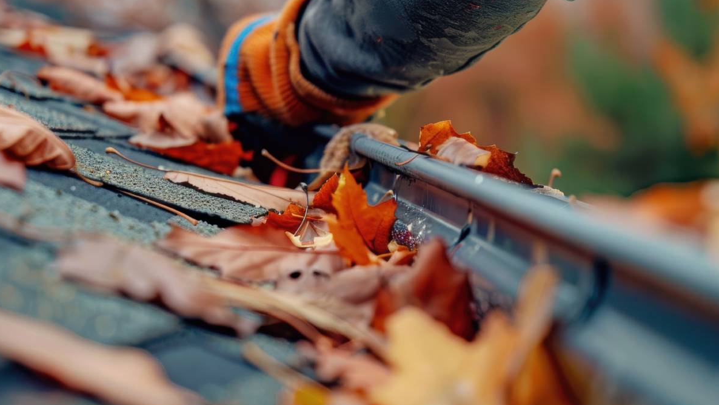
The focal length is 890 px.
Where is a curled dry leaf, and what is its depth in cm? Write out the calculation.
Location: (196, 288)
Opposite edges: (61, 252), (382, 342)
Apparent span = √((382 − 61)² + (342 − 252)²) = 333 px
Physical span ≈ 17.0 cm
Distance = focal length × physical span ÷ apparent span = 890 × 17.0 ÷ 333 = 45.4 cm
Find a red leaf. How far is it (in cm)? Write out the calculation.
Location: (253, 254)
Opposite edges: (159, 241), (341, 268)
Apparent span = √((341 − 159)² + (268 − 241)²) = 184 px
Physical span ≈ 11.0 cm
Distance = focal length × physical span ÷ apparent span = 890 × 11.0 ÷ 184 = 53.2 cm
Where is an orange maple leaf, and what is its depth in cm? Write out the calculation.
Location: (468, 152)
Opposite edges: (420, 131), (531, 180)
Apparent span = √((531 − 420)² + (180 − 131)²) = 121 px
Physical span ≈ 8.5 cm
Distance = focal length × physical span ÷ apparent span = 890 × 8.5 ÷ 121 = 62.5 cm
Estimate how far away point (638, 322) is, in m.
0.399
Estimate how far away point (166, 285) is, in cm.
44.7
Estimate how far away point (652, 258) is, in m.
0.378
